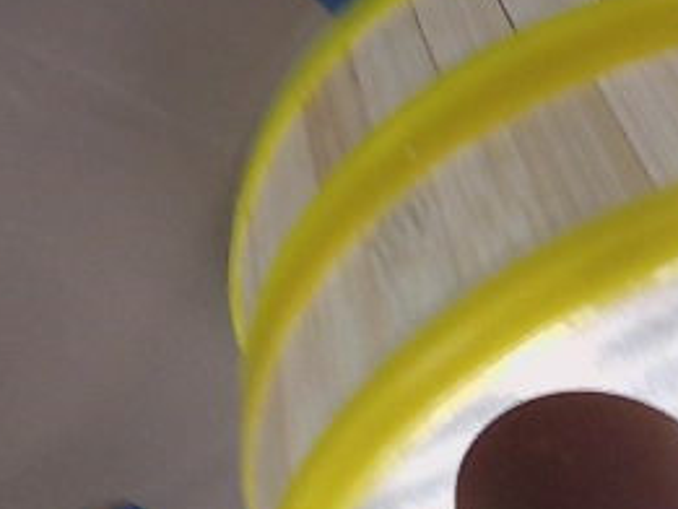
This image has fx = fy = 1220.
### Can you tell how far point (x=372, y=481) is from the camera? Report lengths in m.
0.230 meters

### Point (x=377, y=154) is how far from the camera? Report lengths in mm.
257 millimeters

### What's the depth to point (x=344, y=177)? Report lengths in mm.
264 millimeters

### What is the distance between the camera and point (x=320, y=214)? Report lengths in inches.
10.5 inches

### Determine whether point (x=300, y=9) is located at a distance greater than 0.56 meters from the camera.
no

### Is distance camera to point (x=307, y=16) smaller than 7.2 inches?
no

